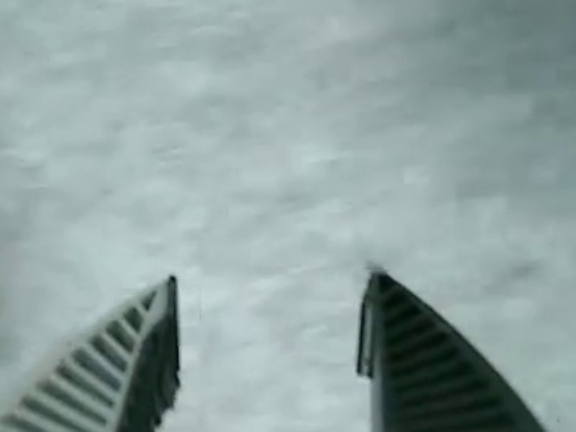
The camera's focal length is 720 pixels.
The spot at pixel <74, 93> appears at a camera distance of 8.7 inches.
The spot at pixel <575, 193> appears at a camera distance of 8.2 inches.
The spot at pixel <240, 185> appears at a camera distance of 8.5 inches.
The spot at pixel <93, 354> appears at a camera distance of 4.0 inches.
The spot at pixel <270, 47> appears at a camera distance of 8.1 inches.
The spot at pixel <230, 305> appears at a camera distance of 8.8 inches.
